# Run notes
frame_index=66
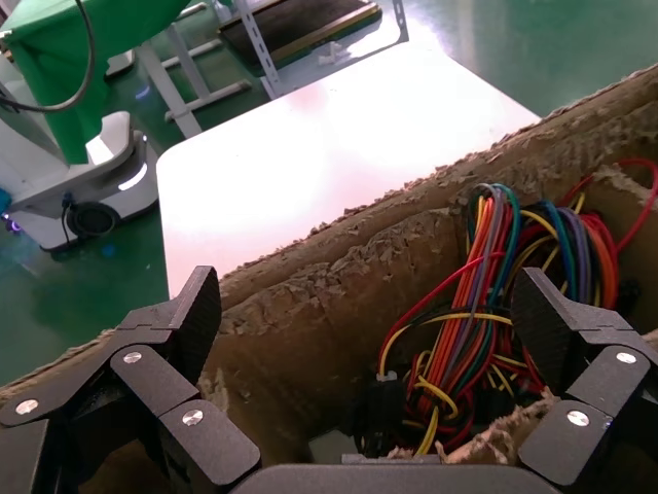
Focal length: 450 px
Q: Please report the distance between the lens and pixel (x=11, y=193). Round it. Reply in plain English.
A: Its depth is about 1.7m.
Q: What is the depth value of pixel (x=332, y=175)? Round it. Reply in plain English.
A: Close to 0.7m.
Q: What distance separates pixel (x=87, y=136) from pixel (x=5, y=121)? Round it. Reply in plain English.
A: They're about 0.4m apart.
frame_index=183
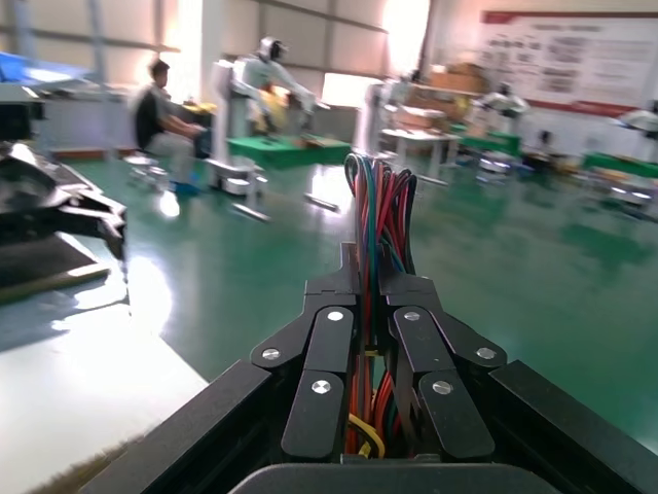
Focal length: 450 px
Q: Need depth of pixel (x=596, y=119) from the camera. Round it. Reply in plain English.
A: Roughly 6.3m from the viewpoint.
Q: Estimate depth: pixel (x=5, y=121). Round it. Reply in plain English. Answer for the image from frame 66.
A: Depth: 1.5m.
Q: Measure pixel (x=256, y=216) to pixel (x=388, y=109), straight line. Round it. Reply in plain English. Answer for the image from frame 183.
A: 3.1m
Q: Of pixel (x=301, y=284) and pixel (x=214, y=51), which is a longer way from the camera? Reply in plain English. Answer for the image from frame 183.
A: Probably pixel (x=214, y=51).
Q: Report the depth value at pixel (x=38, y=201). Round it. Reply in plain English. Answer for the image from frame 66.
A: Somewhere near 1.7m.
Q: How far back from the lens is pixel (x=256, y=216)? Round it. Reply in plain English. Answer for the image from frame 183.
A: Roughly 4.2m.
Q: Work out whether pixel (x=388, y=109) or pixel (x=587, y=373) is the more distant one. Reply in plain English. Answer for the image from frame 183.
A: pixel (x=388, y=109)
